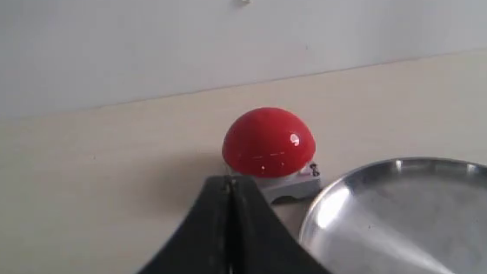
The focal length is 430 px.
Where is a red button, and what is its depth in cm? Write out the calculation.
Position in the image: (268, 143)
Edge pixels: (223, 142), (314, 142)
Span in pixels = 314 - 223 = 91 px
True span ~ 8.9 cm
Depth = focal length * true span / span in pixels = 430 * 8.9 / 91 = 42.1 cm
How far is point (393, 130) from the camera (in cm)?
50.4
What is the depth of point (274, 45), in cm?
58.0
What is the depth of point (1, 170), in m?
0.491
